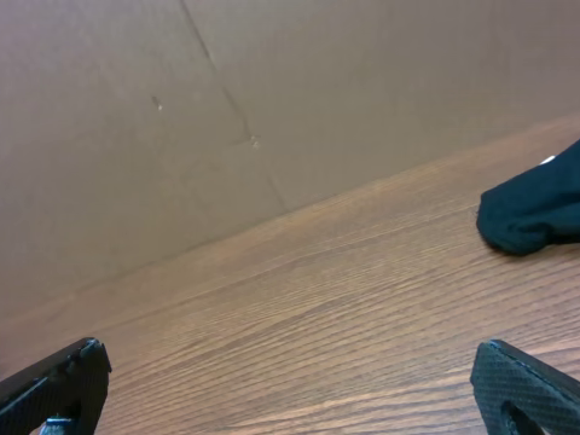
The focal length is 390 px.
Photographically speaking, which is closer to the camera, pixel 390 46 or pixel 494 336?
pixel 494 336

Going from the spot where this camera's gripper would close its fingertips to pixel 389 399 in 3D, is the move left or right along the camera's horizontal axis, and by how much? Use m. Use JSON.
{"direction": "right", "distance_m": 0.073}

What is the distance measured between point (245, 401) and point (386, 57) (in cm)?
46.2

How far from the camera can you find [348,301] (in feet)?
1.315

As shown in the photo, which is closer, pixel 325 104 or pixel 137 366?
pixel 137 366

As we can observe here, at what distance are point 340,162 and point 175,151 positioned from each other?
0.256 meters

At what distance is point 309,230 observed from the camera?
0.568 meters

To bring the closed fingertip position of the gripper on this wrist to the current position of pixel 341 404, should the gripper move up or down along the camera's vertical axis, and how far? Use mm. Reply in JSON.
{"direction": "down", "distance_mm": 109}

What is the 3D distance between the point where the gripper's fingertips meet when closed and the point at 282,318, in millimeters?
335

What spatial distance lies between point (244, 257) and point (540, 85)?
49.1cm

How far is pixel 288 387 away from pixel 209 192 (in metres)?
0.381

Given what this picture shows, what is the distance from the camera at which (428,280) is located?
1.238 ft

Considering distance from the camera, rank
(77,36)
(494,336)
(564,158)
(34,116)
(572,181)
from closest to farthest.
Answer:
(494,336) → (572,181) → (564,158) → (77,36) → (34,116)

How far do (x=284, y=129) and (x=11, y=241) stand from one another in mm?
530

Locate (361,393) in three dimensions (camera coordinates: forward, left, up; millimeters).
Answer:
(301, -55, -135)

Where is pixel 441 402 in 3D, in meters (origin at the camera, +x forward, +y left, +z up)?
(0.268, -0.104, -0.127)

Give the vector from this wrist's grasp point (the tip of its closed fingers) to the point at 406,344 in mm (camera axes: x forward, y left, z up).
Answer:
(227, -96, -70)

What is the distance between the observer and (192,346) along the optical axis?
442 mm

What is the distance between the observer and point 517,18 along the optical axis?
1.681ft

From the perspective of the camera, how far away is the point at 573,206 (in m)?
0.330

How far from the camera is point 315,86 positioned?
55.8 centimetres

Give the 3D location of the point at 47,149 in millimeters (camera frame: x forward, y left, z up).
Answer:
(608, 378, 107)

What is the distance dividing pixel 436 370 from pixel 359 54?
16.44 inches

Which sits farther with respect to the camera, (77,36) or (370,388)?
(77,36)

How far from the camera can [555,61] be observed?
0.536 metres

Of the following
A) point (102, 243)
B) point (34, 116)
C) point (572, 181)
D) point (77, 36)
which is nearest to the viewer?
point (572, 181)

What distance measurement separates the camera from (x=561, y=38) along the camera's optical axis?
0.522m
